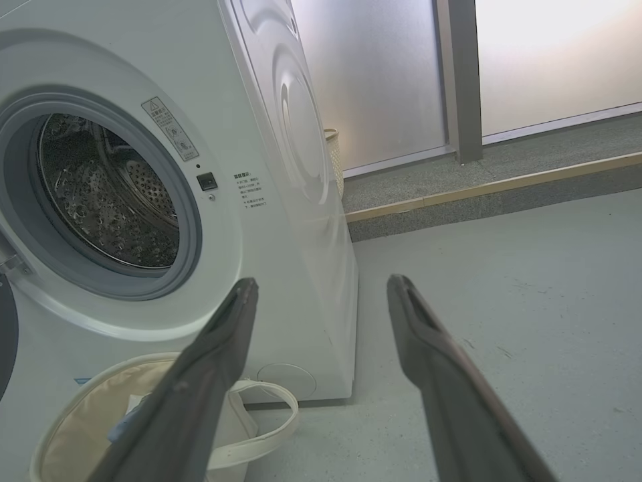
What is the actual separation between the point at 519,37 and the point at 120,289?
4.506ft

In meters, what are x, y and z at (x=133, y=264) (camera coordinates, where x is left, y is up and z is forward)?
(0.344, -0.042, 0.598)

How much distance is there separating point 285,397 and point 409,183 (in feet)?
3.008

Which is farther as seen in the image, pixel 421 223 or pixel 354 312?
pixel 421 223

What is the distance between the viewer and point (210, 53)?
0.340 m

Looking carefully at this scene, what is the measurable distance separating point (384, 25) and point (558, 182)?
0.760m

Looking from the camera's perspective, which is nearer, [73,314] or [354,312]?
[73,314]

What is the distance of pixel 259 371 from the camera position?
583 mm

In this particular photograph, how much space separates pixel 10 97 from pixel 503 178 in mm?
1151

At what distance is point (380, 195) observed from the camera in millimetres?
1159

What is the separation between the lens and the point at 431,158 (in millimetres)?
1285

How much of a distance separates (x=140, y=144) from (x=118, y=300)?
30.3 centimetres

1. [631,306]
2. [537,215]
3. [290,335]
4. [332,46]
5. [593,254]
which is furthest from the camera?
[332,46]

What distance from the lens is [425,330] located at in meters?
0.081

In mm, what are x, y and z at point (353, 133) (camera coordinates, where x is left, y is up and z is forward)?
(-125, 422, 1292)

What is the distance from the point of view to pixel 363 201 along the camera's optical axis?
115.1 centimetres

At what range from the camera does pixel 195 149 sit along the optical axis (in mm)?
411

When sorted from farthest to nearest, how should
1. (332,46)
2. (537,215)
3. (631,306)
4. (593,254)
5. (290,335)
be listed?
1. (332,46)
2. (537,215)
3. (593,254)
4. (631,306)
5. (290,335)

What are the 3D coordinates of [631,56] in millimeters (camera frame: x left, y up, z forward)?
(-1058, 628, 1059)

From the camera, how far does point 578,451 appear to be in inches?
17.75

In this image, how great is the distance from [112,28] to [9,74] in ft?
0.554

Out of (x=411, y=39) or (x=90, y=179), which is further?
(x=411, y=39)

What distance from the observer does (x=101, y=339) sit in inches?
23.46
